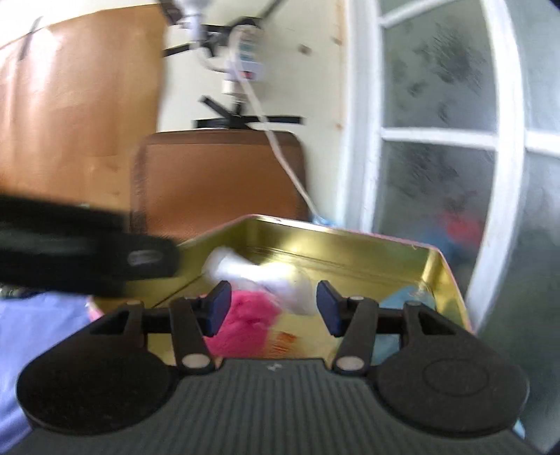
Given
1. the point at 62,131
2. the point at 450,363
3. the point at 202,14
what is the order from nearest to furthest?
1. the point at 450,363
2. the point at 202,14
3. the point at 62,131

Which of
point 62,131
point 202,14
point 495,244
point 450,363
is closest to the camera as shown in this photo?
point 450,363

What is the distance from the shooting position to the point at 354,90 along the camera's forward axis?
0.520 m

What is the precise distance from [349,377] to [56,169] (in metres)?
0.651

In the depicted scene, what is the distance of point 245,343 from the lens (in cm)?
15.0

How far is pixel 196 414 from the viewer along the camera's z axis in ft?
0.129

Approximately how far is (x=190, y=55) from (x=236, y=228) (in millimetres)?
385

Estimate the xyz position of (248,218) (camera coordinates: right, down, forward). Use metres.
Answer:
(-0.040, -0.012, 0.417)

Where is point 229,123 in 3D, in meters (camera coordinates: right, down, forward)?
(-0.091, -0.212, 0.506)

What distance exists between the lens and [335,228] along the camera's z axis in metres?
0.388

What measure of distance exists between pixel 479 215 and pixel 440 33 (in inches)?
12.74

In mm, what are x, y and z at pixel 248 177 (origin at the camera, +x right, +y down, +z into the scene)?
(-51, -97, 523)

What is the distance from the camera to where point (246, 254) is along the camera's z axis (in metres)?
0.425

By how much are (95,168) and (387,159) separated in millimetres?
630

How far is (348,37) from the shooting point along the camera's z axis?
49.2cm

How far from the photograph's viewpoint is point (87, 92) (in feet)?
1.308

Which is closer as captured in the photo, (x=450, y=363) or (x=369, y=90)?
(x=450, y=363)

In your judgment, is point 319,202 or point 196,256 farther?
point 319,202

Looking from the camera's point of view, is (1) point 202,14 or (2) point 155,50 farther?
(2) point 155,50

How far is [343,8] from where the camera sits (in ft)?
1.556

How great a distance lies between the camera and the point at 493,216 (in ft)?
0.773

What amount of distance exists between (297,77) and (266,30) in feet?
0.451

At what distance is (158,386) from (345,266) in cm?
37.3
